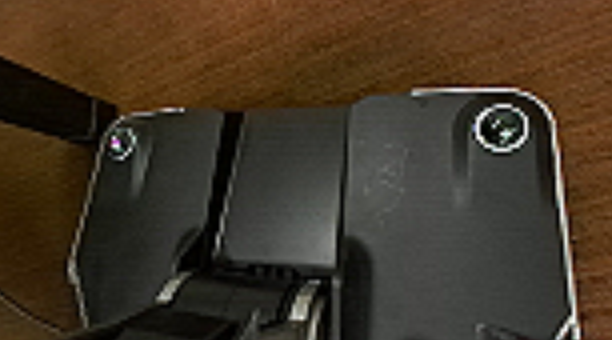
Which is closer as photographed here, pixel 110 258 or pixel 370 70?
pixel 110 258

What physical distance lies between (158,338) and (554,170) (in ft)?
1.353

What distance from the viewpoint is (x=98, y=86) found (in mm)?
918

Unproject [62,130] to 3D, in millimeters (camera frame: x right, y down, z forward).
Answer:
(-464, -76, 694)

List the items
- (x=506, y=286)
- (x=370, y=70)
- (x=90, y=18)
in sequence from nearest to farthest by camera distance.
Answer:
(x=506, y=286) < (x=370, y=70) < (x=90, y=18)

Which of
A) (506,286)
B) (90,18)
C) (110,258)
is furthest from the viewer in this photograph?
(90,18)

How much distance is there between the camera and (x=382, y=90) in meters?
0.599

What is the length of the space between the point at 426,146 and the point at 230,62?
540 mm

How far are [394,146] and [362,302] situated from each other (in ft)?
0.609

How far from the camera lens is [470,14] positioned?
1.948ft

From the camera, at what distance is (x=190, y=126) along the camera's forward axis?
0.549 m

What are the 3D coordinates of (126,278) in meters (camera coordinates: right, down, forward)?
(-0.250, 0.151, 0.506)

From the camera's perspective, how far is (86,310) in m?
0.517

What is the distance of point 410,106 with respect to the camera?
44.7cm

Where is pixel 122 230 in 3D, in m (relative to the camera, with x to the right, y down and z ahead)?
(-0.270, 0.088, 0.535)

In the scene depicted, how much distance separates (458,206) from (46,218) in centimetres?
98.9

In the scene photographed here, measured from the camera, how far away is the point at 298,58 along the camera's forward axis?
29.24 inches

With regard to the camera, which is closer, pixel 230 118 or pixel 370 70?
pixel 230 118

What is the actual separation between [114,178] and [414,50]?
0.534 m

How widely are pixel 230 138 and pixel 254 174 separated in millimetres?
67

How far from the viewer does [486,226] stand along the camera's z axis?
0.389 m

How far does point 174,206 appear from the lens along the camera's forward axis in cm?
51.5

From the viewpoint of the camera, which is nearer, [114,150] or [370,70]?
[114,150]
